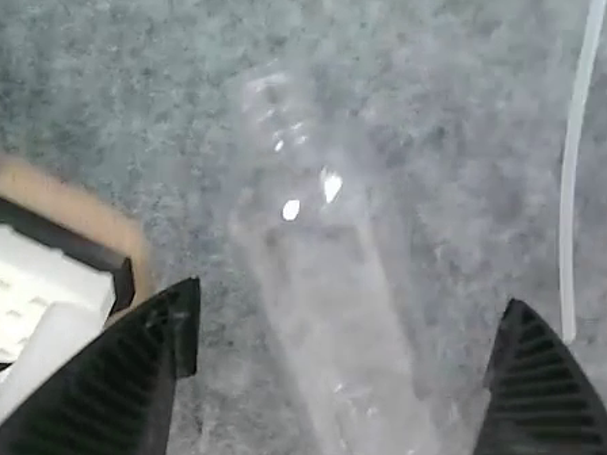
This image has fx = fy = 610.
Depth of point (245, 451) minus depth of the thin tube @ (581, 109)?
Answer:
approx. 2.5 inches
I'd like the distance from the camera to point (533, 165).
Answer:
approx. 6.7 inches
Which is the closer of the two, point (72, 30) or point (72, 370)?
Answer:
point (72, 370)
